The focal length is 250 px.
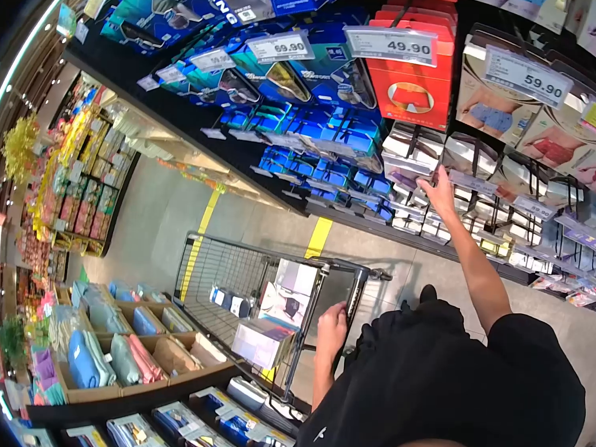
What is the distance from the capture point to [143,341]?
1271mm

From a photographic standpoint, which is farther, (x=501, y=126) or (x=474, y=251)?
(x=474, y=251)

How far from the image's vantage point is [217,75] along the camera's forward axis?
478 millimetres

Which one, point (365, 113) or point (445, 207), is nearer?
point (445, 207)

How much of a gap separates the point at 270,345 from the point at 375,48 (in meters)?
0.797

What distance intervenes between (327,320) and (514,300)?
137.4 cm

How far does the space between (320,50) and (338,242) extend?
1.325 metres

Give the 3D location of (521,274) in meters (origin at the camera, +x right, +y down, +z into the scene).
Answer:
(1.263, 0.289, 0.934)

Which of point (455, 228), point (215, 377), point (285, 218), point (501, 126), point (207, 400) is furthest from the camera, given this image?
point (285, 218)

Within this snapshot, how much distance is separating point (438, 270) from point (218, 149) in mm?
1374

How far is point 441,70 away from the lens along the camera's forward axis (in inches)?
9.99

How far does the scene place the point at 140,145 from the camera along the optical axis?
1216 mm

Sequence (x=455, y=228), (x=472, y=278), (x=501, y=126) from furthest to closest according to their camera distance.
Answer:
(x=455, y=228) → (x=472, y=278) → (x=501, y=126)

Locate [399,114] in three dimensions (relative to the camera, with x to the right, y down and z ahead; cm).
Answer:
(18.8, -21.2, 40.6)

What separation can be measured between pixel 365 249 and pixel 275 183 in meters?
0.697

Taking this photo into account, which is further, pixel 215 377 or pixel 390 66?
pixel 215 377

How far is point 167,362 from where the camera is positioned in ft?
4.074

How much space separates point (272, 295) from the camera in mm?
1003

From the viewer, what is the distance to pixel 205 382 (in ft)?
3.988

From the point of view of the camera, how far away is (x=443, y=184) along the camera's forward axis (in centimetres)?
48.0

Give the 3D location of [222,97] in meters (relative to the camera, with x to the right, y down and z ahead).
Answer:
(-0.213, -0.339, 0.581)

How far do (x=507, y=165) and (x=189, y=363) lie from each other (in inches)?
70.71

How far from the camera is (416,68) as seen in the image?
27.2 cm
